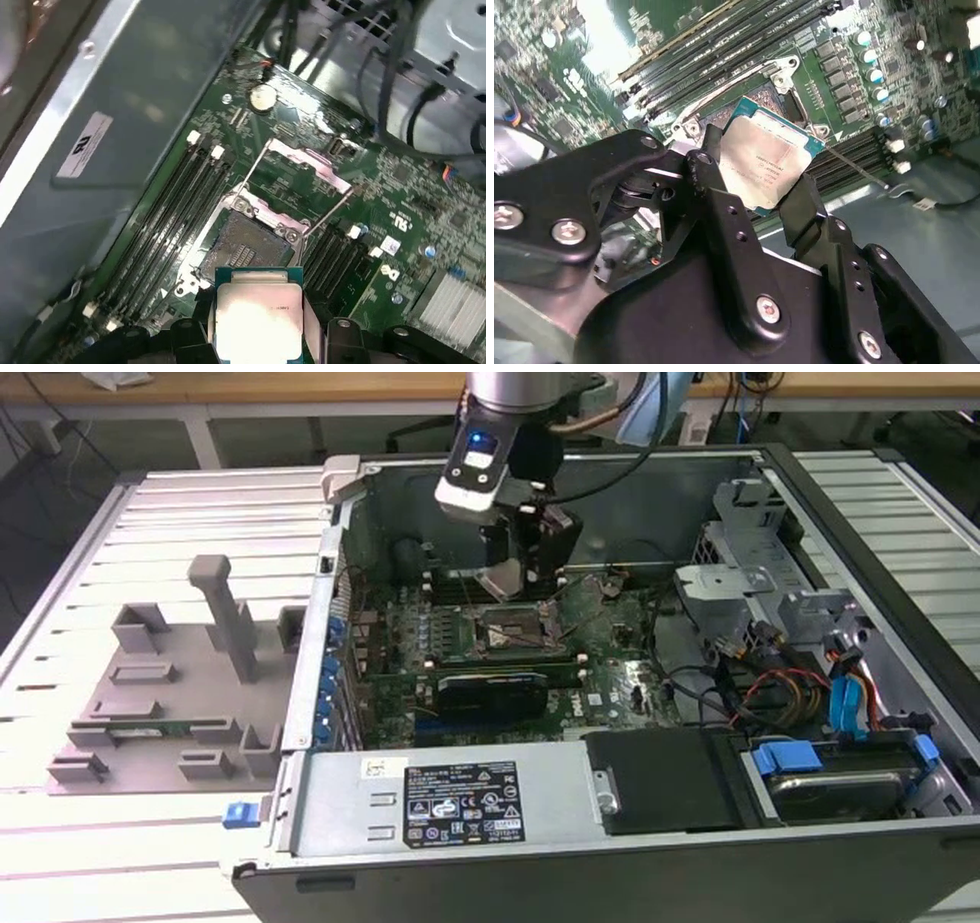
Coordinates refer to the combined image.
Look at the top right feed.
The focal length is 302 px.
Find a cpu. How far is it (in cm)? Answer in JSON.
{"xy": [769, 163], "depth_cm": 14.7}
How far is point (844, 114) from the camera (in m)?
0.219
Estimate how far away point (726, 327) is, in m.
0.064
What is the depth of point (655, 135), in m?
0.229
